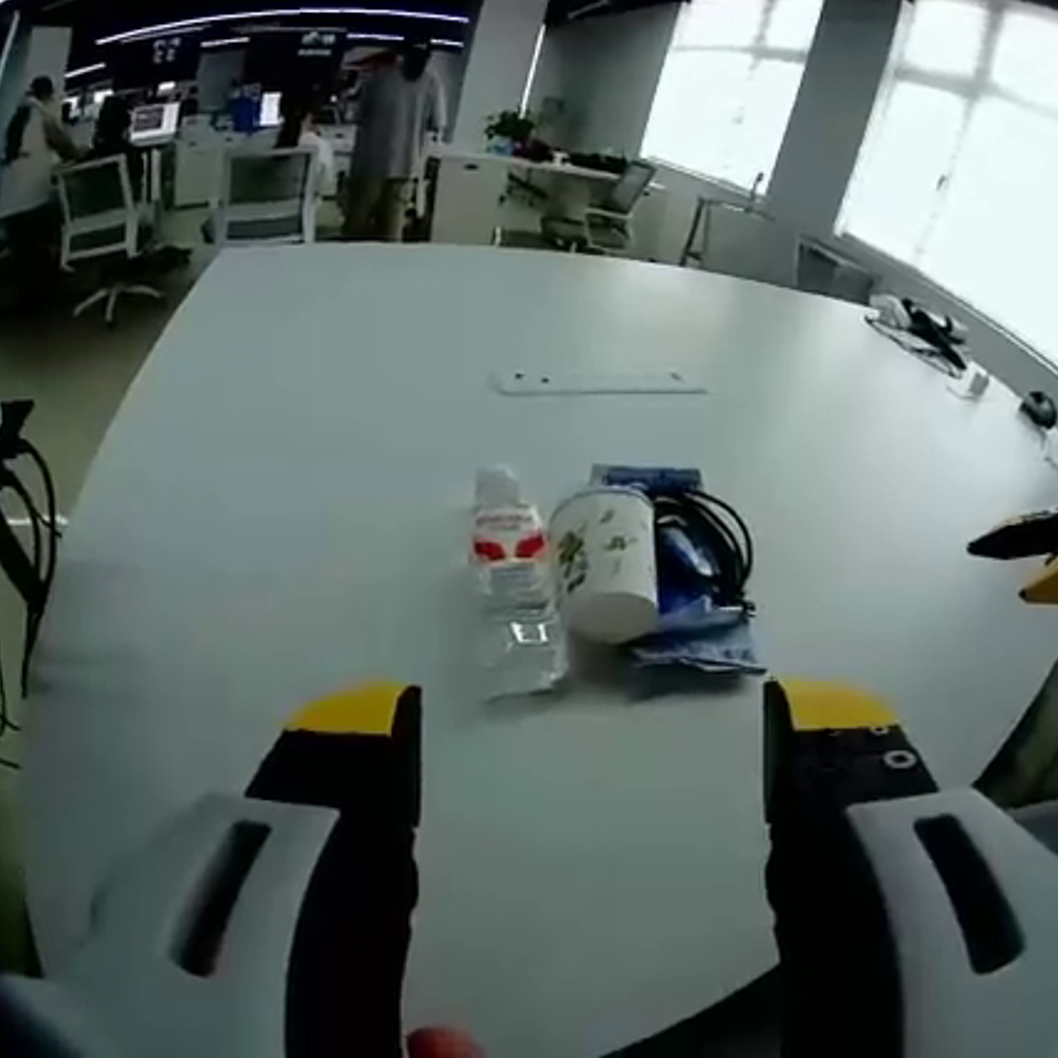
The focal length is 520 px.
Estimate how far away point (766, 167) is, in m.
3.14
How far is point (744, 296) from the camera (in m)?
1.21
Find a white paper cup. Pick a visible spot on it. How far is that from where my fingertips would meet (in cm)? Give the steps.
Where the fingertips would meet: at (582, 660), depth ≈ 12.4 cm
White paper cup: at (603, 526), depth ≈ 31.4 cm
Forward = object depth - fingertip depth = 31.4 - 12.4 = 19.0 cm
Right of the fingertips ≈ 0.9 cm
Down from the fingertips ≈ -1.0 cm
Straight-line distance = √(forward² + right² + down²) = √(19.0² + 0.9² + (-1.0)²) = 19.0 cm
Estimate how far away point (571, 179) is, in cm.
342.1
